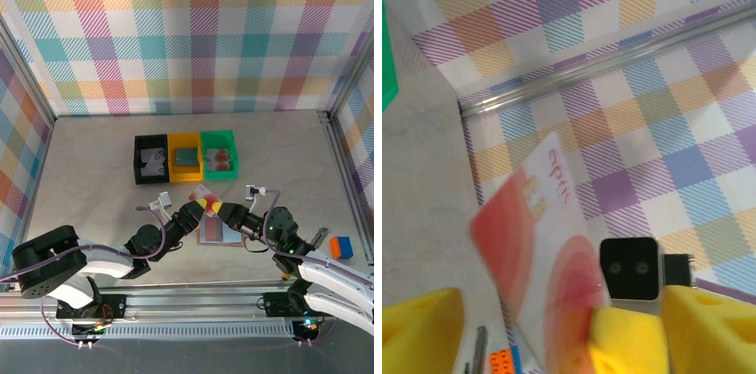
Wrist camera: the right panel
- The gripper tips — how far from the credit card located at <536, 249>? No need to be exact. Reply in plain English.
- Measured from the fingertips, the credit card located at <536, 249> is 1in away.
